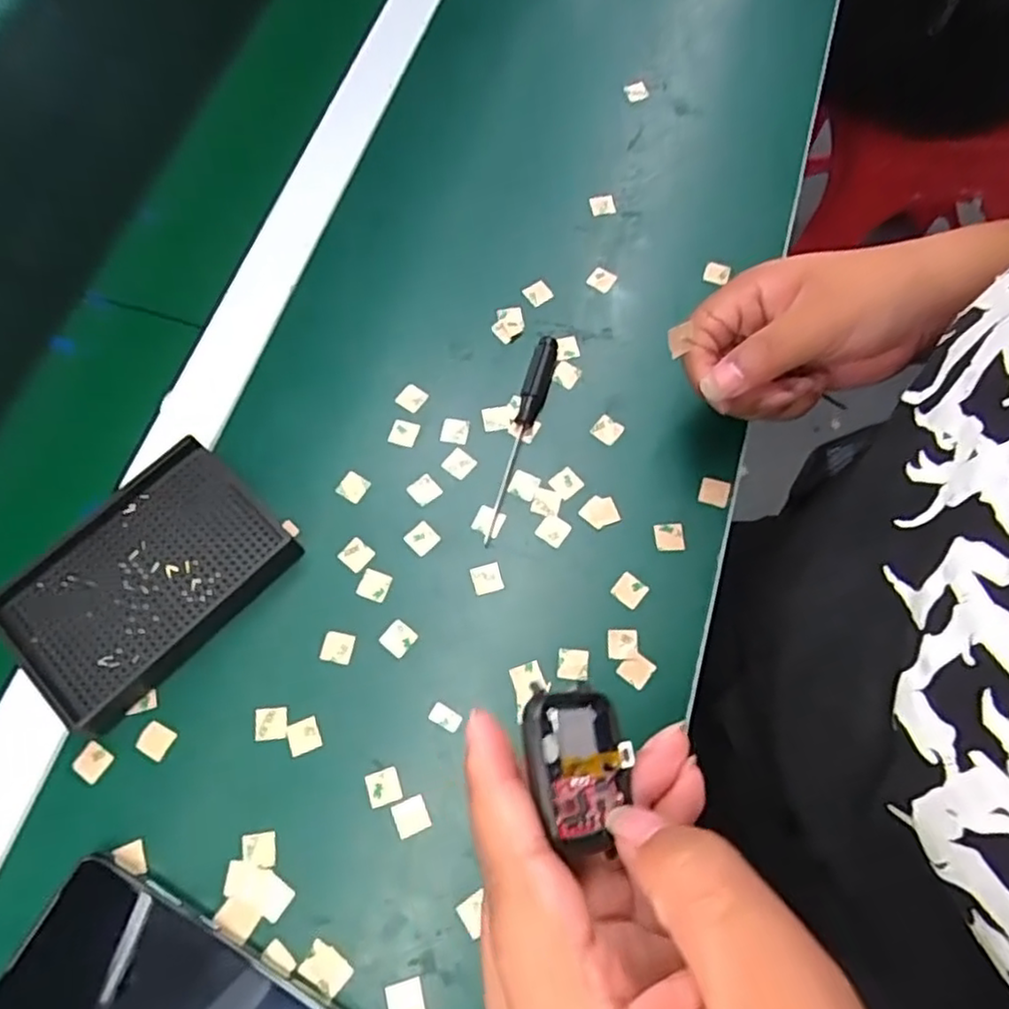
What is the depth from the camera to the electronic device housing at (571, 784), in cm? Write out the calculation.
Edge pixels: (570, 689), (595, 855)
True size parallel to the image plane ≈ 4.9 cm
Size in pixels = √((595 − 570)² + (855 − 689)²) = 168 px
Focal length ≈ 690 px
Depth = focal length × true size ÷ size in pixels = 690 × 4.9 ÷ 168 = 20.1 cm
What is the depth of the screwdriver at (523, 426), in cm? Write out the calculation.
Edge pixels: (553, 337), (483, 543)
True size parallel to the image plane ≈ 12.6 cm
Size in pixels = √((553 − 483)² + (543 − 337)²) = 218 px
Depth = focal length × true size ÷ size in pixels = 690 × 12.6 ÷ 218 = 39.9 cm
